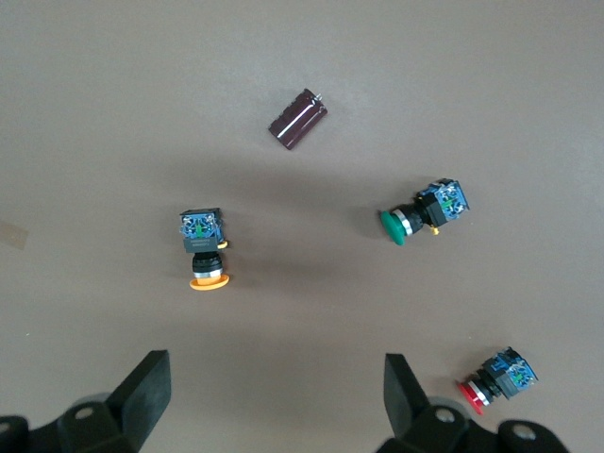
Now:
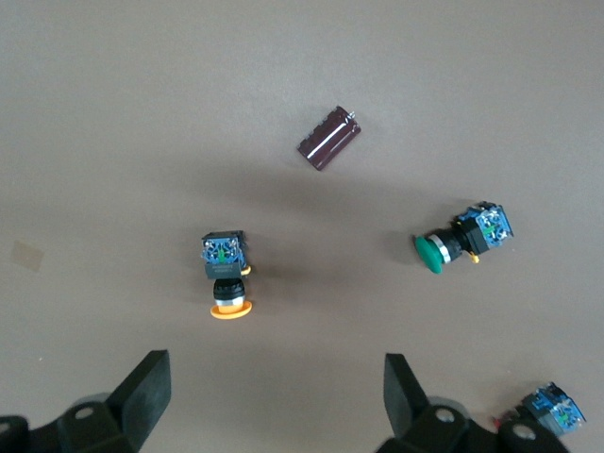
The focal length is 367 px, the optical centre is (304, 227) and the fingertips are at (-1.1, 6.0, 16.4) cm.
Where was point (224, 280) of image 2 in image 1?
[201, 254]
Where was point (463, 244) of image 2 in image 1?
[424, 218]
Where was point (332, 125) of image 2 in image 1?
[300, 106]
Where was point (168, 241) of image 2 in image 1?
[148, 218]
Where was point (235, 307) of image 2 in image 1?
[213, 279]
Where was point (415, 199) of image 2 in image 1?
[380, 177]
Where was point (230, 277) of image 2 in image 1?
[207, 250]
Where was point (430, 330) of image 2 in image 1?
[398, 300]
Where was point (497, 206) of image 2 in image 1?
[454, 181]
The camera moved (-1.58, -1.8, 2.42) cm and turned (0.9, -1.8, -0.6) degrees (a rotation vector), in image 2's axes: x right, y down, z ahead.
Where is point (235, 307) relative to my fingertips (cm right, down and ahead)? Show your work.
In image 1: (213, 279)
Lens distortion: small
Without the rotation = (213, 279) rotated by (-0.9, 1.8, 0.6) degrees = (224, 284)
Shift in y = 284 - 307 = -23 px
Pixels from centre = 284 - 227 = 57 px
Depth = (focal length · move down - pixels from centre · move ahead) / shift = (367 · (-1.8) - 57 · 2.42) / (-23) = (-660.6 - 137.94) / (-23) = -798.54 / (-23) = 34.7 cm
Right of the camera = (x - centre x) · depth / focal length = (235 - 304) · 34.7 / 367 = -6.5 cm
Down from the camera = (y - centre y) · depth / focal length = (307 - 227) · 34.7 / 367 = 7.6 cm
From the fingertips = (right, down, depth) - fingertips = (-6.5, 7.6, 34.7) - (-1.1, 6.0, 16.4) = (-5.4, 1.6, 18.3) cm
Would closing now pinch that exact spot? no
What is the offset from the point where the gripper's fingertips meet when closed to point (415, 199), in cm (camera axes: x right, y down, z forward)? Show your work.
In image 1: (380, 177)
Lens distortion: small
Without the rotation = (380, 177) rotated by (-0.9, 1.8, 0.6) degrees = (392, 183)
Shift in x = 392 - 415 = -23 px
Pixels from centre = 392 - 304 = 88 px
Depth = (focal length · move right - pixels from centre · move ahead) / shift = (367 · (-1.58) - 88 · 2.42) / (-23) = (-579.86 - 212.96) / (-23) = -792.82 / (-23) = 34.5 cm
Right of the camera = (x - centre x) · depth / focal length = (415 - 304) · 34.5 / 367 = 10.4 cm
Down from the camera = (y - centre y) · depth / focal length = (199 - 227) · 34.5 / 367 = -2.6 cm
From the fingertips = (right, down, depth) - fingertips = (10.4, -2.6, 34.5) - (-1.1, 6.0, 16.4) = (11.5, -8.6, 18.1) cm
Would closing now pinch that exact spot? no
